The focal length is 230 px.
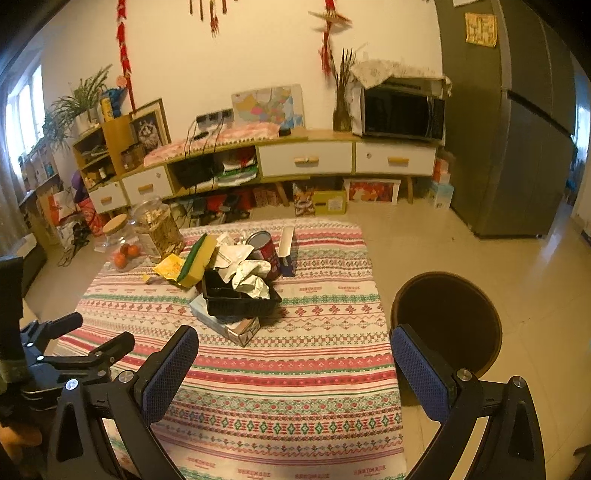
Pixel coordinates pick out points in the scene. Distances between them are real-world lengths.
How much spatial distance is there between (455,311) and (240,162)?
45.68 inches

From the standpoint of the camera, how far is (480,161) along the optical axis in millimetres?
835

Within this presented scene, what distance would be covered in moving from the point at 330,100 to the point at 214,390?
4.593 ft

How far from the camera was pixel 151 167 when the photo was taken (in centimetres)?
109.6

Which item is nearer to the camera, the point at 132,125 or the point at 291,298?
the point at 291,298

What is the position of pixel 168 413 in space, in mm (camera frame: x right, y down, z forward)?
(-184, 243, 222)

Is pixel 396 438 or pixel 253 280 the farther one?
pixel 253 280

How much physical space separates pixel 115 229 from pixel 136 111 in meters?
1.249

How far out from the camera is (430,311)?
480 millimetres

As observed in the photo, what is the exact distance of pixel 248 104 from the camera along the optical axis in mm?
1173

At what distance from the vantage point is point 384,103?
877 millimetres

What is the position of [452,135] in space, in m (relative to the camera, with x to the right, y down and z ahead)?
(0.897, -0.630, 1.005)

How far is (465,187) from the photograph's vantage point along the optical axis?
3.347ft

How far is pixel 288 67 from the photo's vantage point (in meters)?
1.041

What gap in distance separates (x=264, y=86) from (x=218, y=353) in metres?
1.333

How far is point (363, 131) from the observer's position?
3.200 feet

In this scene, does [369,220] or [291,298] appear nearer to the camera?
[291,298]

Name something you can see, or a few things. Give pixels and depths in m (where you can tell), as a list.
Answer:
- microwave (402, 110): 0.885 m
- brown bin (448, 319): 0.462 m
- long cabinet (306, 158): 1.108 m
- dark fridge (520, 129)
